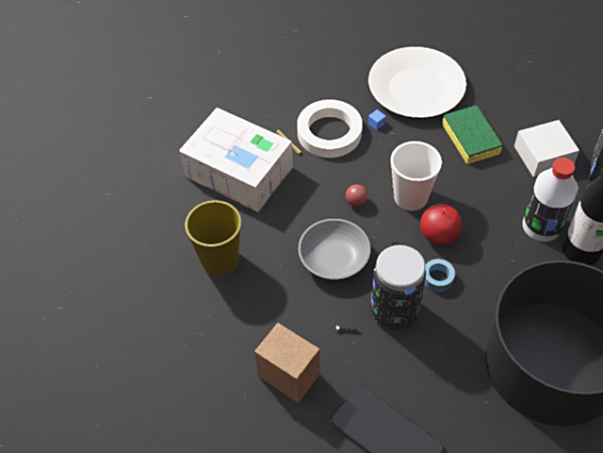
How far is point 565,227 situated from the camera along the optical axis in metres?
1.36

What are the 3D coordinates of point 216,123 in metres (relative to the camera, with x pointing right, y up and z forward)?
(-0.142, 0.171, 1.409)

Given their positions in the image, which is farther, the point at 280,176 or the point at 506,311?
the point at 280,176

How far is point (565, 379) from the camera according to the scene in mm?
1202

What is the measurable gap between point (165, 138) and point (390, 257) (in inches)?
20.15

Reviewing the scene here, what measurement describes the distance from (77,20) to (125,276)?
61.1 cm

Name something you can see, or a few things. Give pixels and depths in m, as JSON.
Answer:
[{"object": "cup", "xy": [415, 167], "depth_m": 1.379}, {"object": "sponge", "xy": [472, 134], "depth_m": 1.439}]

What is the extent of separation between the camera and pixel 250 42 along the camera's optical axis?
1.61 meters

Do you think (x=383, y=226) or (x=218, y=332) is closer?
(x=218, y=332)

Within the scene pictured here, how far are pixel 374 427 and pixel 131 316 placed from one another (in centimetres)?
40.1

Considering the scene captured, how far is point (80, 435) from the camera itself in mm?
1176

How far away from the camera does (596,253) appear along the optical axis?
1288mm

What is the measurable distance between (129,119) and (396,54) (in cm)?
49.9

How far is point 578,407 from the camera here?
1.11 metres

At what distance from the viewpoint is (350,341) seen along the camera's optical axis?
4.099 feet

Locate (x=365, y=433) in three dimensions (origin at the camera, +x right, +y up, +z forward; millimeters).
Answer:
(87, -283, 1159)

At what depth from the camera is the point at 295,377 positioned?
113.2cm
